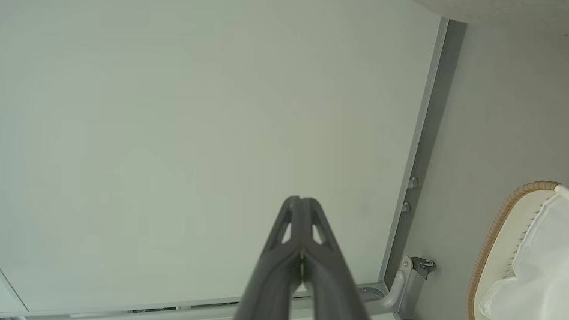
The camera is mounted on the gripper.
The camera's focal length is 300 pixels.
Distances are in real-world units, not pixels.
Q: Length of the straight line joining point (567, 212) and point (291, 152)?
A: Roughly 530 mm.
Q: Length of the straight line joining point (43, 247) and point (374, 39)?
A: Roughly 986 mm.
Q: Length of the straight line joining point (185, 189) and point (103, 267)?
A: Roughly 365 mm.
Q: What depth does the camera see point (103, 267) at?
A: 831 mm from the camera.
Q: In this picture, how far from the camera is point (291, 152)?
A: Roughly 748 mm.
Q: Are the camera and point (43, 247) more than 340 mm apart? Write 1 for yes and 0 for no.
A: 1
